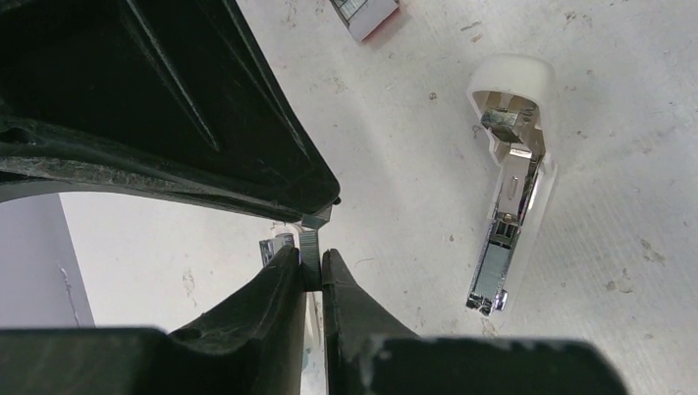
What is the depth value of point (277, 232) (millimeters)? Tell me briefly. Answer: The z-distance from the camera to point (277, 232) is 360 millimeters.
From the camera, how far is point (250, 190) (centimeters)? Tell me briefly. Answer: In camera coordinates, point (250, 190) has a depth of 11.6 centimeters.
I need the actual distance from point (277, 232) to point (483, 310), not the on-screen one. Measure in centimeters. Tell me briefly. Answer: Between point (277, 232) and point (483, 310), the distance is 18.2 centimeters.
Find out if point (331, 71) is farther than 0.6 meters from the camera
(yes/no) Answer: No
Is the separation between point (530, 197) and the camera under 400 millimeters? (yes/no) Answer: Yes
